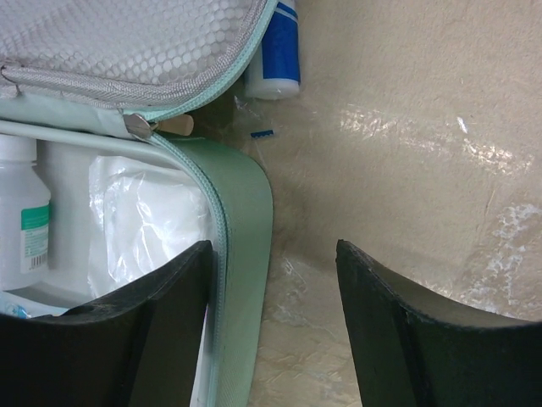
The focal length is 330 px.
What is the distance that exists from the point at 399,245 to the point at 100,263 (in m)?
0.193

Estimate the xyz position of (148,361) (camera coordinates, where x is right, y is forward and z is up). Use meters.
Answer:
(-0.029, 0.074, -0.034)

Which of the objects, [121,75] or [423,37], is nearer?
[121,75]

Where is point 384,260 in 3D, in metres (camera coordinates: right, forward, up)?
(0.064, 0.197, -0.031)

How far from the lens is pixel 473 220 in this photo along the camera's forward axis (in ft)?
0.599

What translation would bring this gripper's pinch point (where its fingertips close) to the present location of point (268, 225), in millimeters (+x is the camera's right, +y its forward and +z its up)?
(-4, 48, 8)

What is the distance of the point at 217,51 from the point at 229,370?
5.71 inches

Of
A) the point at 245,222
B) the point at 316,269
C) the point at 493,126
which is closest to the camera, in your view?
the point at 245,222

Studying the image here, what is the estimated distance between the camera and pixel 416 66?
0.178 meters

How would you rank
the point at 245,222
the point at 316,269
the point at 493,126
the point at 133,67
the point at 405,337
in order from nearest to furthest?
the point at 405,337 → the point at 133,67 → the point at 245,222 → the point at 493,126 → the point at 316,269

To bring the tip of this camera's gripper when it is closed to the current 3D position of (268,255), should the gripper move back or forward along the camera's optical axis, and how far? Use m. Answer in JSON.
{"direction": "forward", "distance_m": 0.058}

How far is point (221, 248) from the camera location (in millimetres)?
132

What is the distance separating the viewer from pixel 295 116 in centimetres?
19.7

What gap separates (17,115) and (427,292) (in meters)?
0.176

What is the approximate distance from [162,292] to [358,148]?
0.464 feet

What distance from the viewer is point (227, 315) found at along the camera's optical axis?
0.143 meters

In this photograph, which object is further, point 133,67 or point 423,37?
point 423,37

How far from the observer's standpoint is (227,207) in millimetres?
133

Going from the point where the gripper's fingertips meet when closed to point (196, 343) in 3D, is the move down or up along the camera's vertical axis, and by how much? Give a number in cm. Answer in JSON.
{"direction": "down", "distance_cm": 2.9}

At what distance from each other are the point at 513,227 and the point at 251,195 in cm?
14.2

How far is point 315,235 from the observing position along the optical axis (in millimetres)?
205

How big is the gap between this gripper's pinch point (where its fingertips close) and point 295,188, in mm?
63

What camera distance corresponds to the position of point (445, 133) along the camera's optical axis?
18.0 cm

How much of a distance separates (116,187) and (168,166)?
0.038m

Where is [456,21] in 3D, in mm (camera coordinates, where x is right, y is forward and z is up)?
(93, 171, 97)

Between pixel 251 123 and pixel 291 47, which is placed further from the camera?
pixel 251 123

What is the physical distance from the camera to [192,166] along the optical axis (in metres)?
0.129
